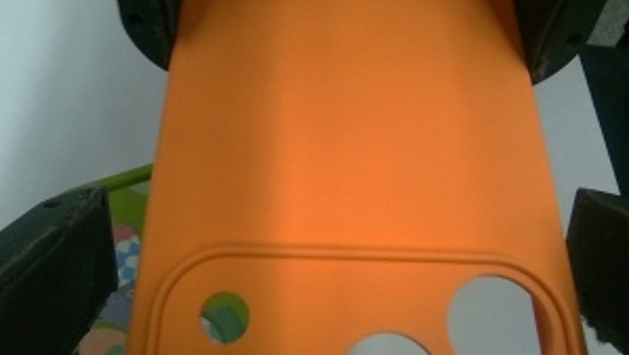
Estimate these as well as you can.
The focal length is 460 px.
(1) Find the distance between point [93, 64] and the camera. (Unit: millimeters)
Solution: about 213 millimeters
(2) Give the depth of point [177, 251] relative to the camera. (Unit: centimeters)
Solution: about 7.2 centimeters
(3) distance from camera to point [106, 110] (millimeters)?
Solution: about 204 millimeters
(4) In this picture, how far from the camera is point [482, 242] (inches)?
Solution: about 3.1 inches
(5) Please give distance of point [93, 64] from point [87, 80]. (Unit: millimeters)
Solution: about 10 millimeters
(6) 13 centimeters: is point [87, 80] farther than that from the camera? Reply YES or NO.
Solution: YES
